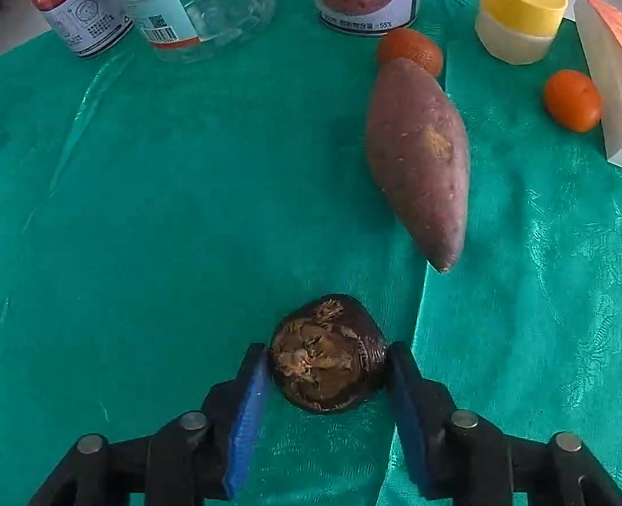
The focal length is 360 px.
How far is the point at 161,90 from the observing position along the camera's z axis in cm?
18.9

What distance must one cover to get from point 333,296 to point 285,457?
0.224 ft

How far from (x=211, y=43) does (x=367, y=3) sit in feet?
0.301

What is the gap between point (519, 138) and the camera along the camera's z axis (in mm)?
147

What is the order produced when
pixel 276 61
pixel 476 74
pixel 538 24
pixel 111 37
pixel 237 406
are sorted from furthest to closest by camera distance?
pixel 111 37 → pixel 276 61 → pixel 476 74 → pixel 538 24 → pixel 237 406

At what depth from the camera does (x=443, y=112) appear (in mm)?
117

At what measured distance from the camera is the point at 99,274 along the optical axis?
0.529ft

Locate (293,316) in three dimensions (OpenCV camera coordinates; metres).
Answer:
(-0.006, 0.022, 0.122)

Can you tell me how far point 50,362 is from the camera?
0.503 ft

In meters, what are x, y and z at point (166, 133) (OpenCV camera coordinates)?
(-0.080, -0.066, 0.178)

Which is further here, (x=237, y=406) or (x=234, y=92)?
(x=234, y=92)

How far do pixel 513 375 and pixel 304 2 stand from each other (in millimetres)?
244

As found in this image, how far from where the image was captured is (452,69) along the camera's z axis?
16.3 centimetres

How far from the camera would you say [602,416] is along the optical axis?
10.6cm

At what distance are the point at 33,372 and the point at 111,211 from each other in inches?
4.26

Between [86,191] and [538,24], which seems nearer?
[538,24]

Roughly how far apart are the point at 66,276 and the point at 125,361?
65 mm

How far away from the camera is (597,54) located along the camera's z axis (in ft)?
0.450

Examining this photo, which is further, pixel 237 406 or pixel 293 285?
pixel 293 285

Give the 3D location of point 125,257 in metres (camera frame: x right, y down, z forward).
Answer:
(-0.093, 0.002, 0.161)

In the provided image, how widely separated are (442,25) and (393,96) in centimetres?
10.2

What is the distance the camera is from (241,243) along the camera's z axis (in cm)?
15.3

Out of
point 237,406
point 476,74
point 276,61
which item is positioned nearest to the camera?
point 237,406
